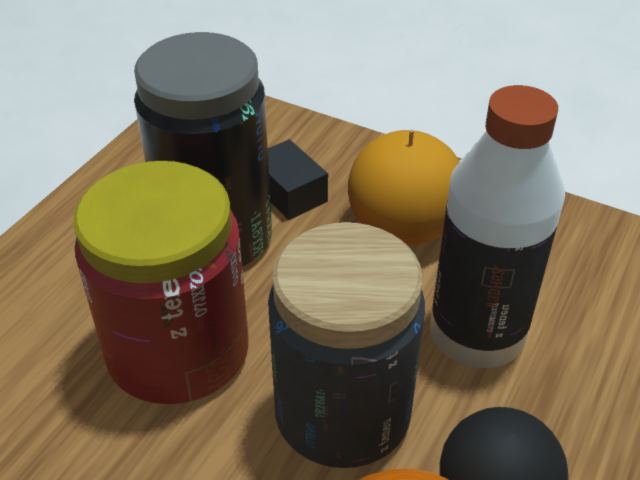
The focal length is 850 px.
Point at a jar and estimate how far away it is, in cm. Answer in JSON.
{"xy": [345, 342], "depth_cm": 34.6}
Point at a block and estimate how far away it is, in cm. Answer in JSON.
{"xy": [295, 180], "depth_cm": 53.3}
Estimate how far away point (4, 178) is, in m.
0.573
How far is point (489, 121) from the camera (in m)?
0.373
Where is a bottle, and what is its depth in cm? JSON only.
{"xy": [498, 231], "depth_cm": 38.9}
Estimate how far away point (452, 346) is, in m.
0.457
